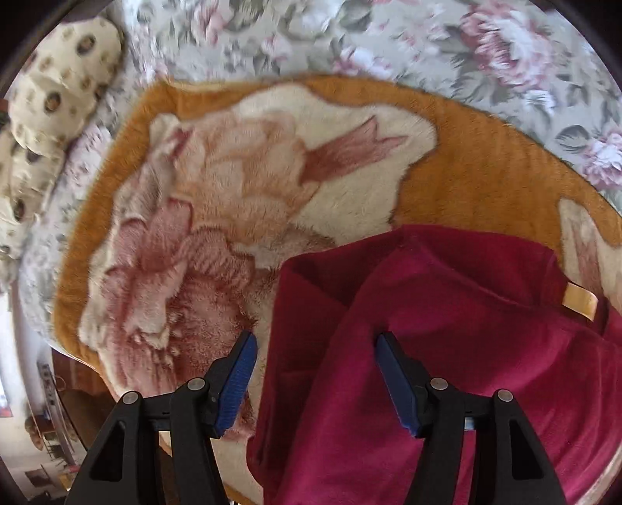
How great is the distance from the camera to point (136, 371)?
20.8 cm

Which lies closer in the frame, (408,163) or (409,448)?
(409,448)

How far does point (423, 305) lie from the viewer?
124mm

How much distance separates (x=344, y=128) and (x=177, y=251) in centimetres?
19.8

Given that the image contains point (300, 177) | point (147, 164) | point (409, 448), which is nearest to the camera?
point (409, 448)

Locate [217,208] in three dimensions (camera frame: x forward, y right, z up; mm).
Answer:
(207, -89, 64)

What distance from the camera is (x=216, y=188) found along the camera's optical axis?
21.4cm

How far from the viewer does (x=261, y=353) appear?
167mm

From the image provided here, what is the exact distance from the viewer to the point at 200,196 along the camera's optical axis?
22.0 centimetres

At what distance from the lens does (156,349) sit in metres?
0.20

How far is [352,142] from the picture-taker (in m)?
0.18

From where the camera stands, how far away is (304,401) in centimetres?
12.0

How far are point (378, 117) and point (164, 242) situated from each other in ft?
0.82

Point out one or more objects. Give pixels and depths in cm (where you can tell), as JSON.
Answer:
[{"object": "tan label", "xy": [578, 302]}, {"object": "floral bedspread", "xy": [350, 39]}, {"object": "blanket", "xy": [478, 181], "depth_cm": 14.8}, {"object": "cream patterned pillow", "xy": [49, 115]}, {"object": "red garment", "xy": [446, 329], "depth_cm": 11.7}]

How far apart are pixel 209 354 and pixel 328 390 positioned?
11.4 centimetres

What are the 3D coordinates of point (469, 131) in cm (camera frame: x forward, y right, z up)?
(15.3, 14.2, 13.1)

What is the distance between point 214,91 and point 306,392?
377mm

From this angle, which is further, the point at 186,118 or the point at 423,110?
the point at 186,118
